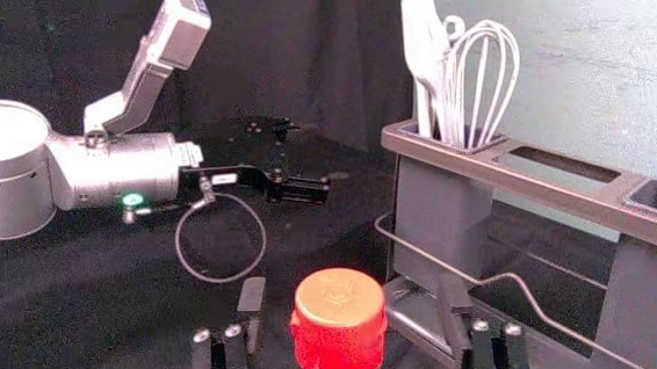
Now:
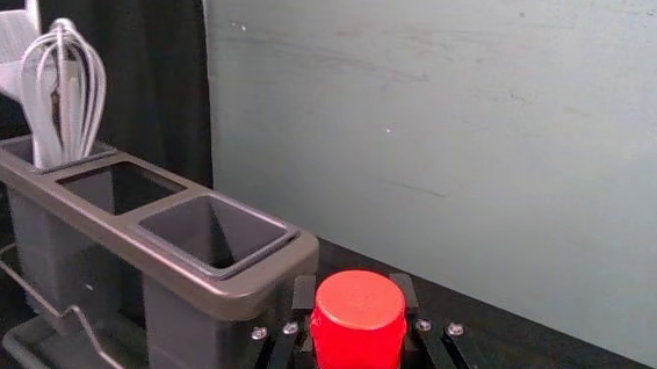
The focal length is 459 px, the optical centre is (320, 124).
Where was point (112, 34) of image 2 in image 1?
[331, 34]
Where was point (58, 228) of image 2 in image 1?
[466, 202]
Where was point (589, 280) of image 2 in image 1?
out of view
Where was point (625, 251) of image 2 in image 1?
out of view
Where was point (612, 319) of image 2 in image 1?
out of view
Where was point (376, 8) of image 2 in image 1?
[621, 3]
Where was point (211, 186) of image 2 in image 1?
hidden
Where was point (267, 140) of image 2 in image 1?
hidden
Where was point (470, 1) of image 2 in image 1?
out of view
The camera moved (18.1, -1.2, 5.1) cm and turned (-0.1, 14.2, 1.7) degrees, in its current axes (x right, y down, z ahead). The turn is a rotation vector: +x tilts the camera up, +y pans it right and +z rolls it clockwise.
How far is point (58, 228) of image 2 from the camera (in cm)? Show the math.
In image 1: (466, 202)
Lens distortion: small
Without the rotation = (466, 202) rotated by (0.1, -14.2, -1.7) degrees = (350, 195)
Disparity in x = 350 − 58 = 292 px
Pixels from centre = 350 − 320 = 30 px
Depth = (focal length × move right − pixels from centre × move ahead) / disparity = (459 × 18.1 − 30 × 5.1) / 292 = (8307.9 − 153) / 292 = 8154.9 / 292 = 27.9 cm
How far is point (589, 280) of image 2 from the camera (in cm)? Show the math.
In image 1: out of view, so can't triangulate
Depth by eye ≈ 65.9 cm
